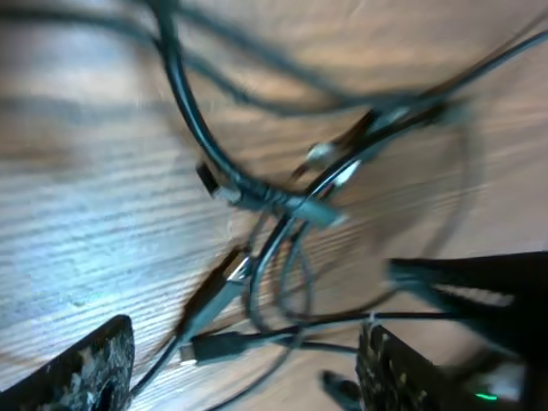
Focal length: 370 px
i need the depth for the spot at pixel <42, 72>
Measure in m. I'd estimate 0.09 m.
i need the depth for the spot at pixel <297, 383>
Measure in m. I'd estimate 0.25 m.
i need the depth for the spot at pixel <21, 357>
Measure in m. I'd estimate 0.13 m.
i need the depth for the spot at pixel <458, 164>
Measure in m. I'd estimate 0.22 m.
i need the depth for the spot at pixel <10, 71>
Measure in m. I'd estimate 0.09 m.
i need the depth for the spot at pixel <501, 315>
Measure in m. I'd estimate 0.19 m.
